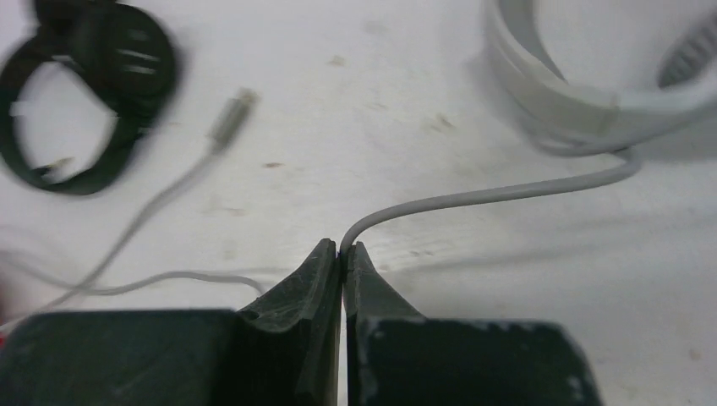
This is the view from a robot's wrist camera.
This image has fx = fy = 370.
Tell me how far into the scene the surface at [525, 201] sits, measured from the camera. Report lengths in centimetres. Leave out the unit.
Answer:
22.5
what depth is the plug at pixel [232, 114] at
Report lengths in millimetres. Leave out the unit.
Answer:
276
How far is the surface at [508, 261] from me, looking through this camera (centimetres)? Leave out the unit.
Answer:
22.0
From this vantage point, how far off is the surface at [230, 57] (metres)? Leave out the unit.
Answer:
0.301
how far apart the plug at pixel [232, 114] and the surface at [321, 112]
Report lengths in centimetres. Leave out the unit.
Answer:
6.8
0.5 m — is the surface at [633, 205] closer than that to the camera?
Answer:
Yes.
